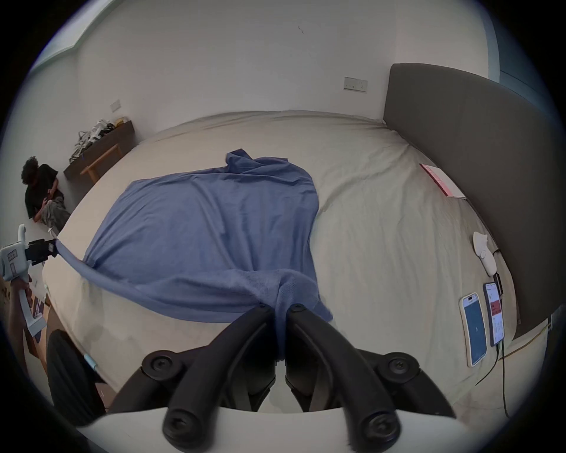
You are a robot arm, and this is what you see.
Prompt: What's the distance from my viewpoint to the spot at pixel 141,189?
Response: 452 mm

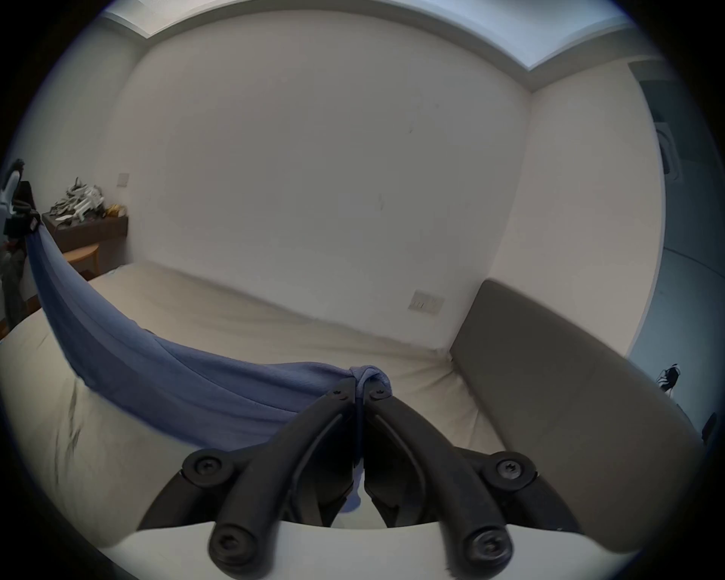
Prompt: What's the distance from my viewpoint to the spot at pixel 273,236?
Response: 942 mm

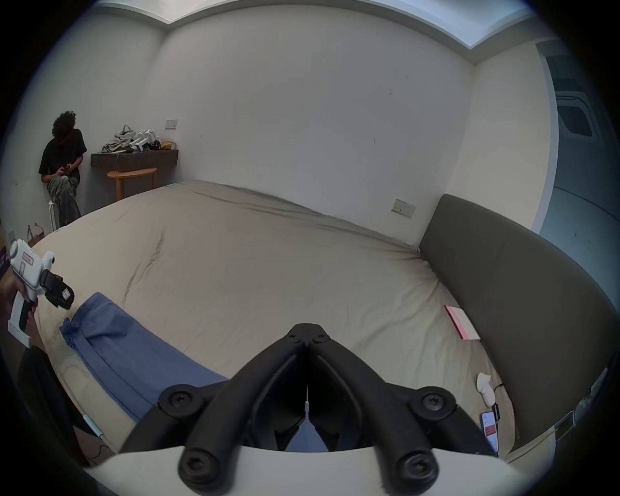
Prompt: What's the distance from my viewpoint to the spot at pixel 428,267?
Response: 1047 mm

